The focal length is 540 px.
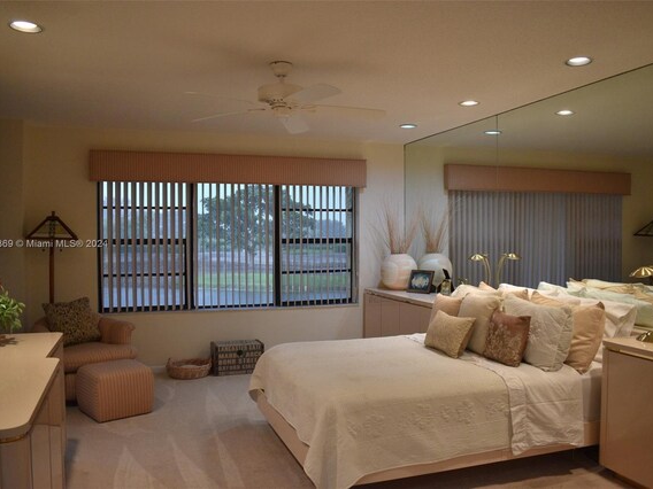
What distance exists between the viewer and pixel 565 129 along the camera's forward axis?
4269 millimetres

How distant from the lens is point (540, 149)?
15.0ft

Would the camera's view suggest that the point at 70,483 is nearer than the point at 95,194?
Yes

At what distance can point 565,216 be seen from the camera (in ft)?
14.4

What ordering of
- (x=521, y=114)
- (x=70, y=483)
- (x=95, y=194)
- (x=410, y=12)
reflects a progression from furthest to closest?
(x=95, y=194) > (x=521, y=114) > (x=70, y=483) > (x=410, y=12)

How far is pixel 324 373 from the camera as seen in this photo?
328cm

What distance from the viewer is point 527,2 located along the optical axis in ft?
8.36

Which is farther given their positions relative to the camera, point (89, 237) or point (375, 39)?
point (89, 237)

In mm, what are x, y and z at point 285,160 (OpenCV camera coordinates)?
(-455, -942, 6057)

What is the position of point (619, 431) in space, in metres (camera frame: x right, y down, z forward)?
(1.72, 1.10, 3.18)

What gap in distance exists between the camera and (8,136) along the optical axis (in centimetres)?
526

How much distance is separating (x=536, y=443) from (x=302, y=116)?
3.26 m

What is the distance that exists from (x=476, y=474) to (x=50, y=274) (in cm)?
432

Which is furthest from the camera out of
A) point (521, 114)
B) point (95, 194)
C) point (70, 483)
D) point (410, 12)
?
point (95, 194)

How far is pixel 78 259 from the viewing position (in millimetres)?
5624

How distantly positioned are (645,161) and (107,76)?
369cm

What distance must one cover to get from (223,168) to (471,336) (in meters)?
3.28

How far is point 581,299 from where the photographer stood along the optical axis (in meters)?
3.84

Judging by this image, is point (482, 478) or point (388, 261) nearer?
point (482, 478)

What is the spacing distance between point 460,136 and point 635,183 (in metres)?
2.10

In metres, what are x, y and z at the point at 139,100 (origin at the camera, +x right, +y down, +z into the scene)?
(-1.52, -1.18, 4.43)

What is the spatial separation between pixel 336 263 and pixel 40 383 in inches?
176

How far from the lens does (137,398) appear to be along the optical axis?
428cm
